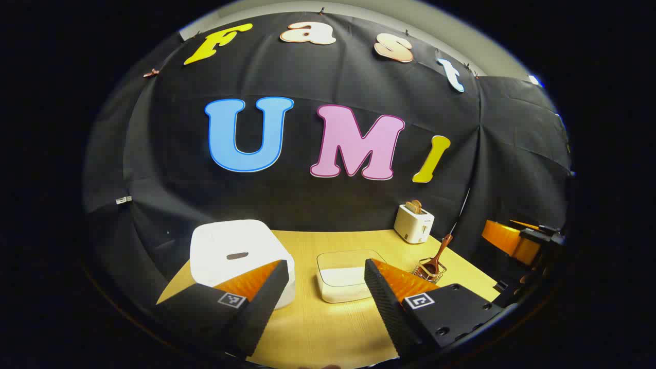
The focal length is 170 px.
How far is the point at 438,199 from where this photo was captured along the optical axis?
0.755m

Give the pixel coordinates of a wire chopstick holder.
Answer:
(429, 270)

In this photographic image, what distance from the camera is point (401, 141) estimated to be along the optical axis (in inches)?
24.05

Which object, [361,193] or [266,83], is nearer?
[266,83]

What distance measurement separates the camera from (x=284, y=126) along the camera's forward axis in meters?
0.525

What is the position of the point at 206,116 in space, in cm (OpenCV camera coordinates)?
(-45.3, -29.5, 43.9)

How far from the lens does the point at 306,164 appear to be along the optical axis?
1.961 ft

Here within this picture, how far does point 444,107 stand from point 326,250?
93.0 centimetres

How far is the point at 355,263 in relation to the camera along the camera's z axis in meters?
0.498

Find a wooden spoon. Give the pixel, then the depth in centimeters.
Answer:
(441, 251), 40.4 centimeters

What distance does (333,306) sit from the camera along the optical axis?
33.7cm

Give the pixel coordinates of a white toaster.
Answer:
(414, 223)

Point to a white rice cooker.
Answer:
(232, 256)

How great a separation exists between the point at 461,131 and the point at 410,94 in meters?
0.388

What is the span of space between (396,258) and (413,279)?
0.621m

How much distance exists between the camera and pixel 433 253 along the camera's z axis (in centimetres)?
60.6

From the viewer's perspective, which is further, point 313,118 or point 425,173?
point 425,173

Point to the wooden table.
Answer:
[328, 323]

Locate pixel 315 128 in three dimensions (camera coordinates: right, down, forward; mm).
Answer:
(-45, -223, 546)

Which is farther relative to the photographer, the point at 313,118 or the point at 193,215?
the point at 193,215

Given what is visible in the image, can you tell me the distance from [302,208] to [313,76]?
0.592 m

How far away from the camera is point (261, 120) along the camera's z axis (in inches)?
19.67
